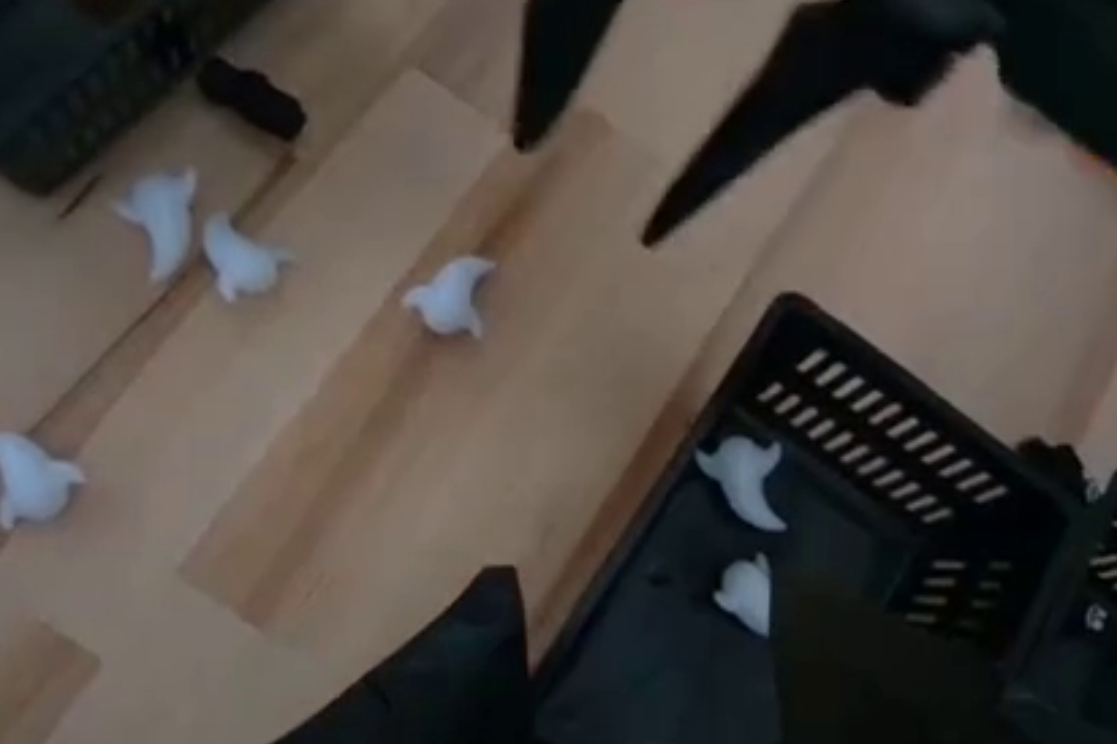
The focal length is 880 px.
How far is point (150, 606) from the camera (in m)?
0.25
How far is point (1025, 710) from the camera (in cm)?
6.8
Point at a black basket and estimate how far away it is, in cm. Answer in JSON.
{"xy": [925, 517], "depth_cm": 29.1}
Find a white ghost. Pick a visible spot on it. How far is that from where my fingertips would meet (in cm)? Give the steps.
Where the fingertips would meet: at (666, 609), depth ≈ 11.0 cm
White ghost: at (39, 479), depth ≈ 24.2 cm
Ahead = object depth − fingertip depth = 24.2 − 11.0 = 13.2 cm
Right of the fingertips ≈ -16.1 cm
Down from the fingertips ≈ -1.3 cm
Total distance = √(ahead² + right² + down²) = √(13.2² + (-16.1)² + (-1.3)²) = 20.9 cm
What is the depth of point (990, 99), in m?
0.35
